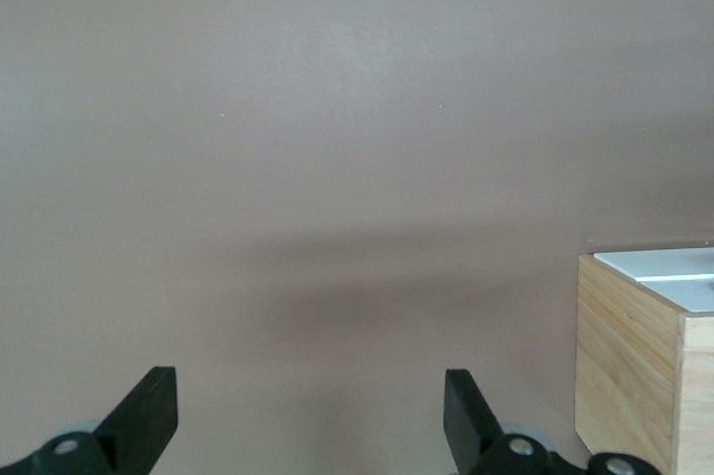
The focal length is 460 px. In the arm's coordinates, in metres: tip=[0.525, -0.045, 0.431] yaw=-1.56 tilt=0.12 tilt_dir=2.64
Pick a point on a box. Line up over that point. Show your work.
Box: at (645, 354)
Going straight down, the gripper lands at: (353, 188)
Gap right in the image: about 0.300 m
Gap up in the image: about -0.150 m
Image right, in the arm's axes = (cos(yaw), sin(yaw)) = (cos(-1.56), sin(-1.56)) = (0.011, -1.000)
Image up, in the arm's axes = (-sin(yaw), cos(yaw)) = (1.000, 0.011)
Move = gap right * image right + gap up * image up = 0.300 * (0.011, -1.000) + (-0.150) * (1.000, 0.011) = (-0.147, -0.302) m
New position = tip + move = (0.525, -0.045) + (-0.147, -0.302) = (0.378, -0.347) m
Length of the move = sqrt((-0.147)^2 + (-0.302)^2) = 0.336 m
Lined up to begin with (within 0.02 m)? 0.336 >= 0.02, so no
